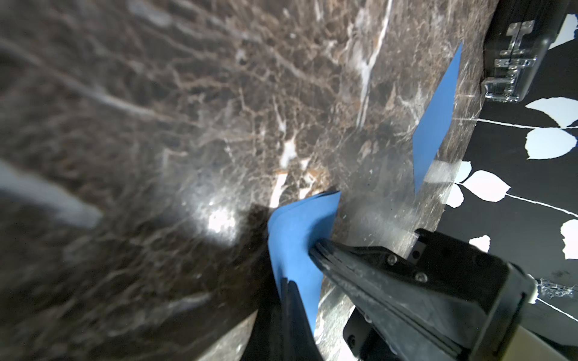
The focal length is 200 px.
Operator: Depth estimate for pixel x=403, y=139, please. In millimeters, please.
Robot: Around 168 millimeters.
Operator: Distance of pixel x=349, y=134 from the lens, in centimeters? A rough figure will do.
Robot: Around 11 centimeters.
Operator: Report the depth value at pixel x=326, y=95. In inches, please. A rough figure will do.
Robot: Around 3 inches.
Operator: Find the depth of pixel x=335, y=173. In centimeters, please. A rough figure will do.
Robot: Around 11 centimeters.
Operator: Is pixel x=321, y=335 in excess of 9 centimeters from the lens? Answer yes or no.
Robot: Yes.
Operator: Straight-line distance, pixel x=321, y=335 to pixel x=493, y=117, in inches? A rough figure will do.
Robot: Around 29 inches.
